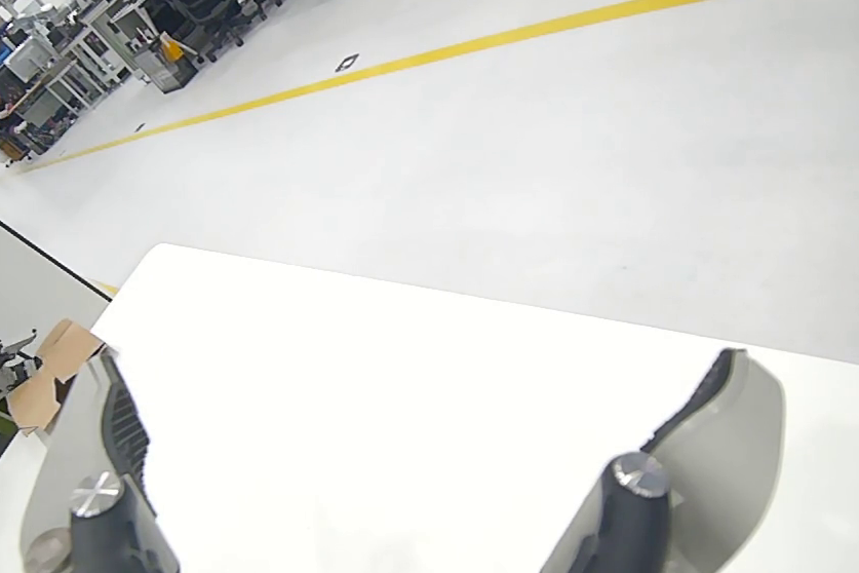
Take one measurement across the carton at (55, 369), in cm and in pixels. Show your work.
Actual span ≈ 15.9 cm
Edges: (18, 426), (83, 327)
Span in pixels = √((83 - 18)² + (426 - 327)²) = 118 px
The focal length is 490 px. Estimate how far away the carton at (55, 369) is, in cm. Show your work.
Depth = focal length × actual span / span in pixels = 490 × 15.9 / 118 = 66.0 cm
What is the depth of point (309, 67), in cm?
263.7
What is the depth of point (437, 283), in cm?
130.5
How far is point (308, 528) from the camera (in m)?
0.347
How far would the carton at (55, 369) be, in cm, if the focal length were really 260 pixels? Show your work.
Depth = focal length × actual span / span in pixels = 260 × 15.9 / 118 = 35.0 cm
